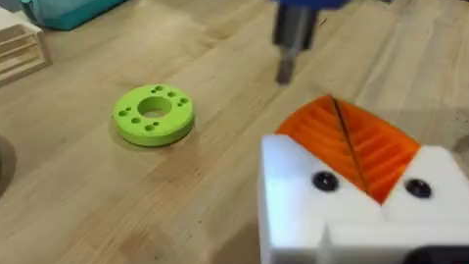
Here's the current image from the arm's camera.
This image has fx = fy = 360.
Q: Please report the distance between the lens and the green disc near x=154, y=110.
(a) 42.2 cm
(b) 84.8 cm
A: a
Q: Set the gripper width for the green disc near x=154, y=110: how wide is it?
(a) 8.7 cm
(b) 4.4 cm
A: a
